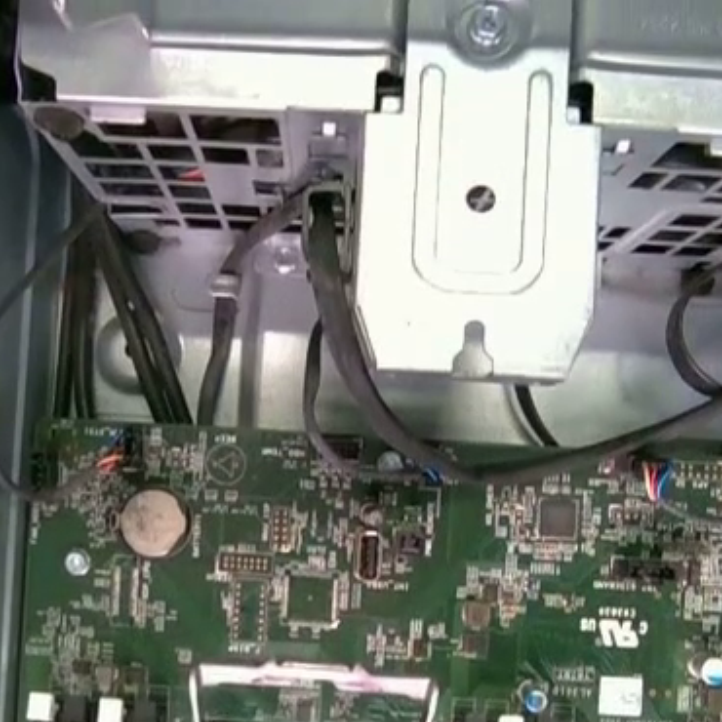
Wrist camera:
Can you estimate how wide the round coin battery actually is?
2.1 cm

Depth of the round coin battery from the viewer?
23.2 cm

